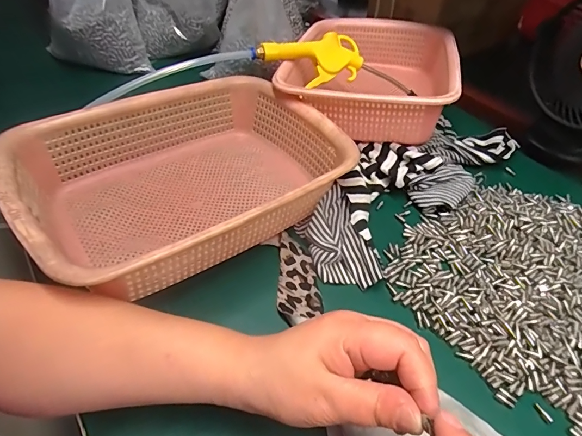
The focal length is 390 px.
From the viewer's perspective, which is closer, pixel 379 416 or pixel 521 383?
pixel 379 416

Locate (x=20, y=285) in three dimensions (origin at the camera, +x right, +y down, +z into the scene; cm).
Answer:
(-18.9, 4.7, 28.0)

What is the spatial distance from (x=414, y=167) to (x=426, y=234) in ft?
0.278

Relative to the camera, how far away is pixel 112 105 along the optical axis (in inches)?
16.17

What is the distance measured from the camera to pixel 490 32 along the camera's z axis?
0.726 metres

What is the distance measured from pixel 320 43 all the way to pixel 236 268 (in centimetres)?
31.9

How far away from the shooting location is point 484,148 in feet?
1.661

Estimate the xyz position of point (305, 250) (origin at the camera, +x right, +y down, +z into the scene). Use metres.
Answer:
(0.014, 0.031, 0.380)

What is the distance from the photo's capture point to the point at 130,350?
0.811 ft

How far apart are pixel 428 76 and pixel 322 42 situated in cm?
20.7

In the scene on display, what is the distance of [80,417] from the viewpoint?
0.269 m

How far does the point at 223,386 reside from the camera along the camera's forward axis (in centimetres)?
23.3

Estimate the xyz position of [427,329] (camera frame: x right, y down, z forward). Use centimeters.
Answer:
(11.7, 9.6, 33.3)

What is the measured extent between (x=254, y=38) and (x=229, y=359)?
48.2 centimetres

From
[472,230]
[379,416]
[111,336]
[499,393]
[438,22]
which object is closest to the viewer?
[379,416]

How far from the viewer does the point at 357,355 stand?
0.691ft

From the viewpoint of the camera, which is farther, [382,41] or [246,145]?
[382,41]

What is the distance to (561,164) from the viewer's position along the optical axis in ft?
1.645

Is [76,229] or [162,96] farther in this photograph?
[162,96]

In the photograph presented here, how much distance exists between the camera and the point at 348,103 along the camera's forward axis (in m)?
0.428

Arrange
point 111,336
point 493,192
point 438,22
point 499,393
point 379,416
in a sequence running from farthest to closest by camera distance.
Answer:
point 438,22 > point 493,192 > point 499,393 > point 111,336 > point 379,416

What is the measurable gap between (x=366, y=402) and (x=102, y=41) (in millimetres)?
614

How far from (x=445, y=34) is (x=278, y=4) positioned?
252 mm
